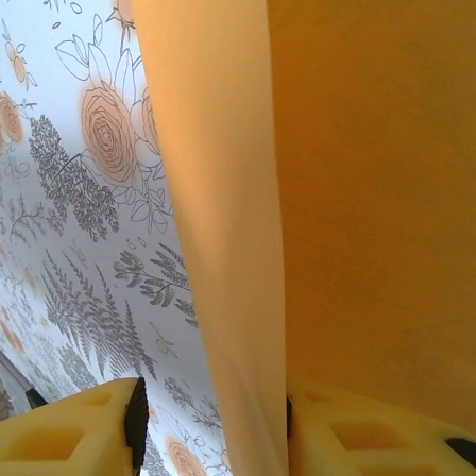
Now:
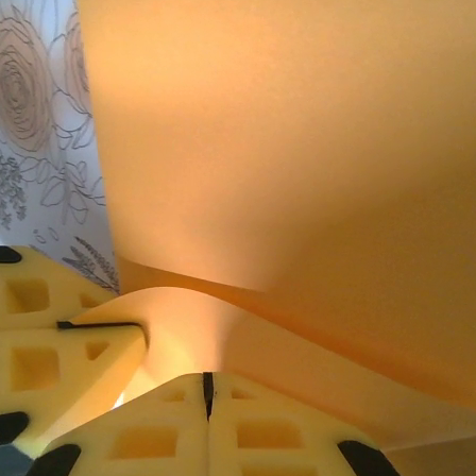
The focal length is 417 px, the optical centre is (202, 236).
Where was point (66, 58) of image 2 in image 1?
[144, 117]
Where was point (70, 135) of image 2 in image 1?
[150, 170]
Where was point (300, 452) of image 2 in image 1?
on the gripper
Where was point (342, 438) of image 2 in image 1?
on the gripper
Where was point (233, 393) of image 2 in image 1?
moved
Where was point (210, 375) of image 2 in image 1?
on the gripper
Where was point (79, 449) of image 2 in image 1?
on the gripper
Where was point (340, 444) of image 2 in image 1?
on the gripper
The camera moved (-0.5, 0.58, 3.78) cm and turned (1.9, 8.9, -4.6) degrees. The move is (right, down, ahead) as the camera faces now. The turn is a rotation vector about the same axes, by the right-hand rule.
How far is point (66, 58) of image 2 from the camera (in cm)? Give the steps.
Same point in image 1: (144, 117)
Lens distortion: small
With the camera's turn undone = (144, 117) rotated by (-1.9, -8.9, 4.6) degrees = (86, 121)
Shift in y = 121 - 58 = 63 px
Pixels from centre = 121 - 236 = -115 px
Depth = (focal length * move down - pixels from centre * move ahead) / shift = (417 * 0.58 - (-115) * 3.78) / 63 = (241.86 - (-434.7)) / 63 = 676.56 / 63 = 10.7 cm
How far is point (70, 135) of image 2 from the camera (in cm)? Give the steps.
Same point in image 1: (150, 170)
Lens distortion: small
With the camera's turn undone = (150, 170) rotated by (-1.9, -8.9, 4.6) degrees = (88, 176)
Shift in y = 176 - 135 = 41 px
Pixels from centre = 176 - 236 = -60 px
Depth = (focal length * move down - pixels from centre * move ahead) / shift = (417 * 0.58 - (-60) * 3.78) / 41 = (241.86 - (-226.8)) / 41 = 468.66 / 41 = 11.4 cm
